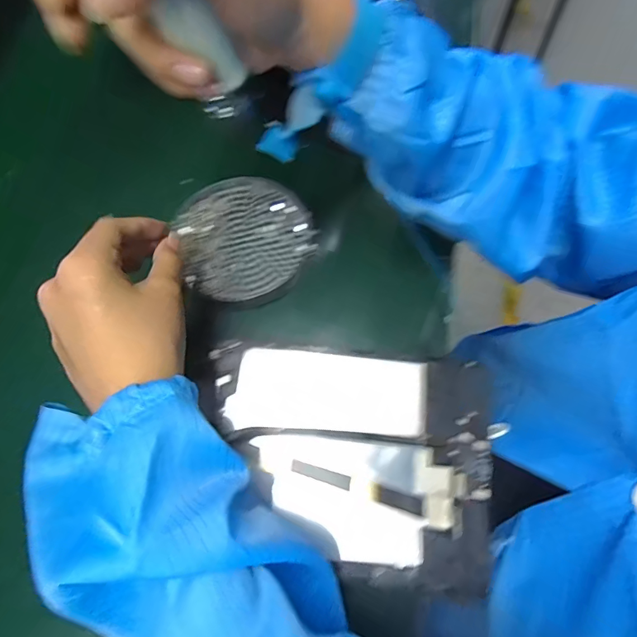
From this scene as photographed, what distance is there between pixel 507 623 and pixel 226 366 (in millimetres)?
248

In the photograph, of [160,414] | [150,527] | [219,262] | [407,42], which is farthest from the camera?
[219,262]

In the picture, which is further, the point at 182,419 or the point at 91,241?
the point at 91,241

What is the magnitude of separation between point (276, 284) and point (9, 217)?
1.093ft

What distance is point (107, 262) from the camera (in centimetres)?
23.8

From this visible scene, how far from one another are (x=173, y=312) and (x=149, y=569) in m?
0.128

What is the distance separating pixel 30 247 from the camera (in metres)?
0.483

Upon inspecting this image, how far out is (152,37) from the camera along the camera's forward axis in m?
0.193

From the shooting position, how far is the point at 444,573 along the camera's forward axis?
27.4 centimetres

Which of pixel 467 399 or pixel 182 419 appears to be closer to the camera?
pixel 182 419

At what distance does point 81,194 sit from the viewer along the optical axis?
506 mm

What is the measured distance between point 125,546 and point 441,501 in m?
0.197

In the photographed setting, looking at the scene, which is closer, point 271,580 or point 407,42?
point 271,580

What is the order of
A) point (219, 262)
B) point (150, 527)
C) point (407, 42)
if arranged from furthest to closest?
point (219, 262), point (407, 42), point (150, 527)

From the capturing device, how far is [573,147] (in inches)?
10.70

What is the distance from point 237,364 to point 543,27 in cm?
163.6

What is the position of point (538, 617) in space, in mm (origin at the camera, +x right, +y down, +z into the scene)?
(126, 172, 250)

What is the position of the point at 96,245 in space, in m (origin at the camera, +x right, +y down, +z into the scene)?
(-0.122, -0.040, 0.240)

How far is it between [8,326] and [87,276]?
0.302 meters

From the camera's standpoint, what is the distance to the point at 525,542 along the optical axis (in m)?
0.281

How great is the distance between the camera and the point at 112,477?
0.195 m

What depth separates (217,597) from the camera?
187 mm

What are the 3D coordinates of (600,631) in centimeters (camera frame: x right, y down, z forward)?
(13.6, 15.1, 21.0)
